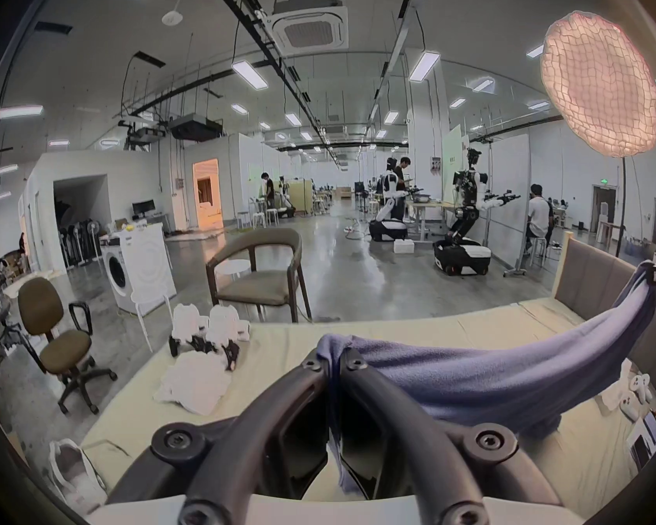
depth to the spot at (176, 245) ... 4791 mm
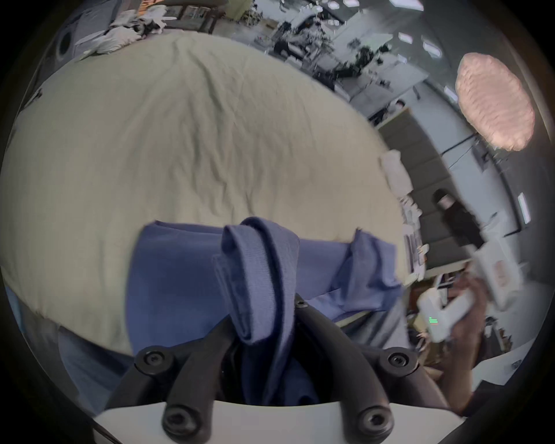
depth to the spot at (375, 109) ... 2022 mm
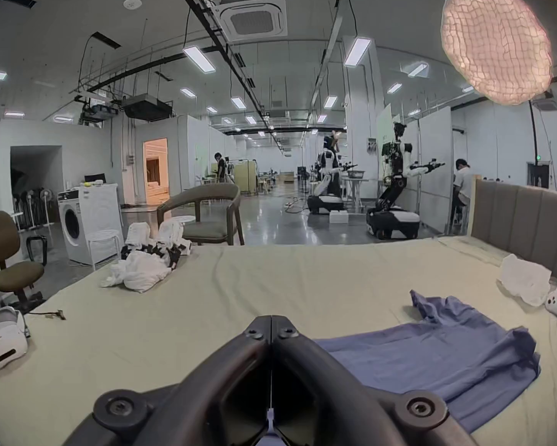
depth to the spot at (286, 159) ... 7840 mm
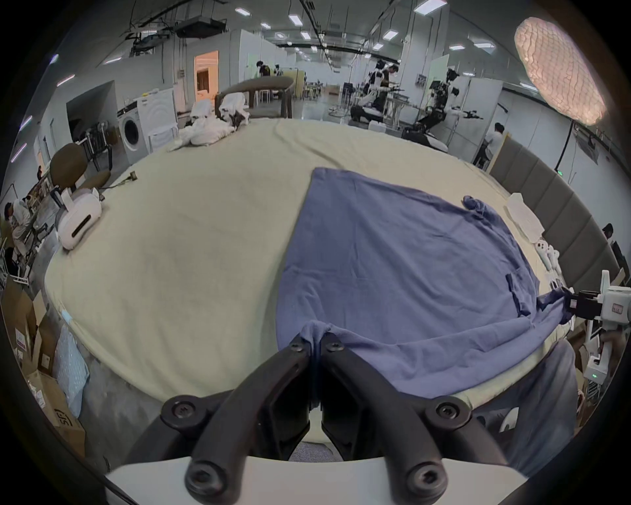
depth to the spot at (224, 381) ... 138 mm
